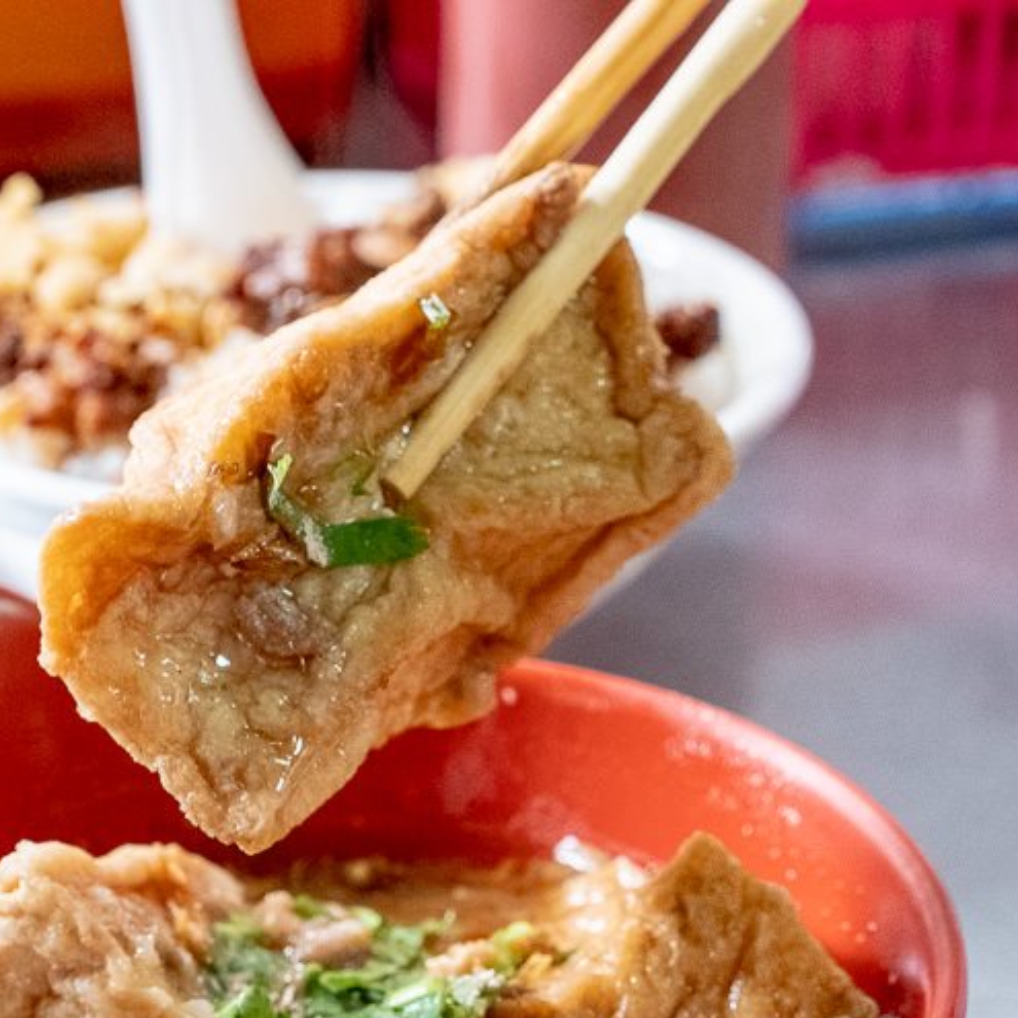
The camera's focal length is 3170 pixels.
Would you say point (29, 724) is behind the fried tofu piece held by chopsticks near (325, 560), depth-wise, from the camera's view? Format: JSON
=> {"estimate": true}
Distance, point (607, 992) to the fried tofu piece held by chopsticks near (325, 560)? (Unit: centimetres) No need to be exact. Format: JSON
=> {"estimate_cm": 5}
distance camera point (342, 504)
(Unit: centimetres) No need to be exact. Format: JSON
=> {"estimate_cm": 26}
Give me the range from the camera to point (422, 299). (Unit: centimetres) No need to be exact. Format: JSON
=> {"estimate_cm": 26}
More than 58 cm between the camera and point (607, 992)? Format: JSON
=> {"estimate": false}
